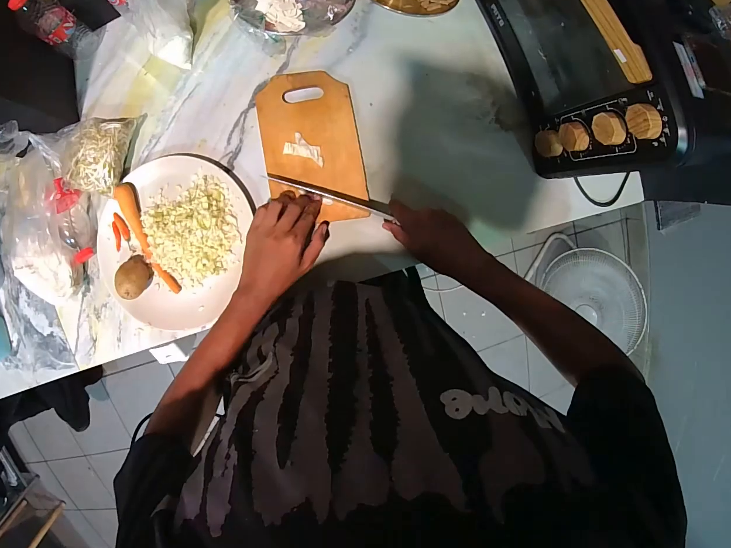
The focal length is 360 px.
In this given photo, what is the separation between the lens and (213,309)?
49.2cm

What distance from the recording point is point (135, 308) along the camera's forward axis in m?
0.466

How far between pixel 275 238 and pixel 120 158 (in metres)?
0.275

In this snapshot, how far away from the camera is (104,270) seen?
1.496 feet

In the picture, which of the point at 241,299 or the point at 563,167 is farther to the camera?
the point at 563,167

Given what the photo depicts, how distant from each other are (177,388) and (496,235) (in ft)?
1.746

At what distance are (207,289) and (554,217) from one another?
591 mm

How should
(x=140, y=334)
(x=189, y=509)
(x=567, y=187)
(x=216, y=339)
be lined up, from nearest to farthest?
1. (x=189, y=509)
2. (x=216, y=339)
3. (x=140, y=334)
4. (x=567, y=187)

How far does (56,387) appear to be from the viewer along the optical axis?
3.122 feet

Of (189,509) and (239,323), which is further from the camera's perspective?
(239,323)

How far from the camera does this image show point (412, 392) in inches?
9.72

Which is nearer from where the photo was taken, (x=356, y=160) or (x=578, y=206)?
(x=356, y=160)

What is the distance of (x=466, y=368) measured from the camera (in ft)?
0.889

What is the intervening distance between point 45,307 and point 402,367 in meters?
0.615

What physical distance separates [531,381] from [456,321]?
1.895 feet

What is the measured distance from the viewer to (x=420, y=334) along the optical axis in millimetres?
332

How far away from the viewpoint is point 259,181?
48.4 cm

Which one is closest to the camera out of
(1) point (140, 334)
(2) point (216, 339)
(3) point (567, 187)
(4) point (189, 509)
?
(4) point (189, 509)

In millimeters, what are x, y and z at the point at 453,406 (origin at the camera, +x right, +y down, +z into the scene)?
(60, 88, 226)

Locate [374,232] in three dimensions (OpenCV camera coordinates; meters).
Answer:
(0.013, -0.060, 0.520)

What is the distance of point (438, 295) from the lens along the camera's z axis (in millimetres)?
1540

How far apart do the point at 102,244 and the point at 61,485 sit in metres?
2.151

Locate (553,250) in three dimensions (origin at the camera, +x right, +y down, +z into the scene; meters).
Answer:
(0.911, -0.130, 1.575)
